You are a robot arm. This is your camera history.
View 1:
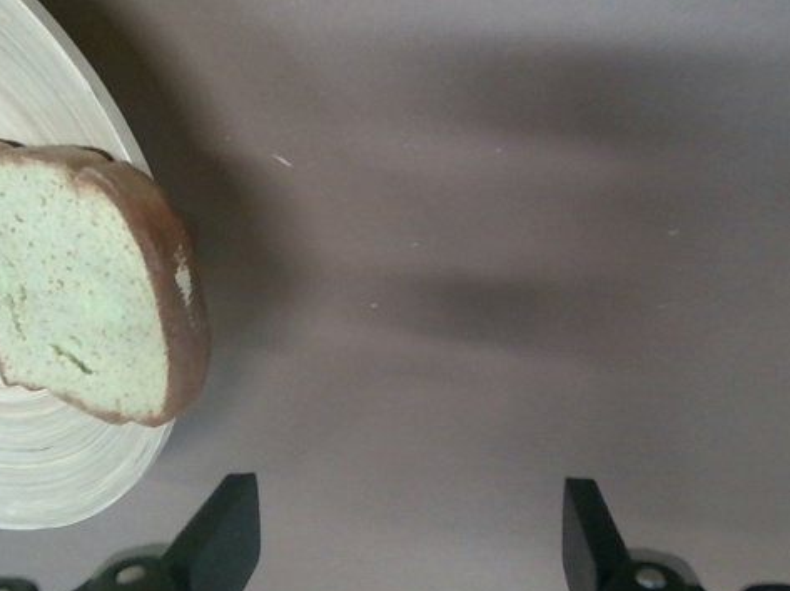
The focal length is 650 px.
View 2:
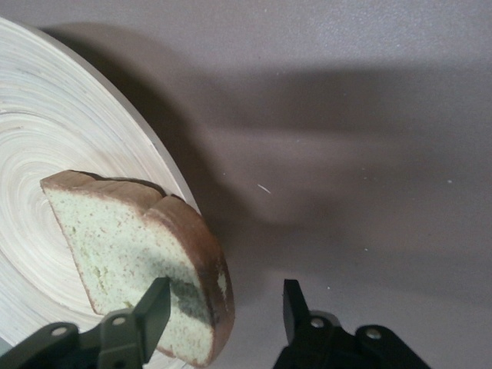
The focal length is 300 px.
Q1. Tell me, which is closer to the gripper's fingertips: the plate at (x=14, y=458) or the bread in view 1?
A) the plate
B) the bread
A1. B) the bread

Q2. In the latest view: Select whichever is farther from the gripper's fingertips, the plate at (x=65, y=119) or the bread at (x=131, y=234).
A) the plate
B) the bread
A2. A) the plate

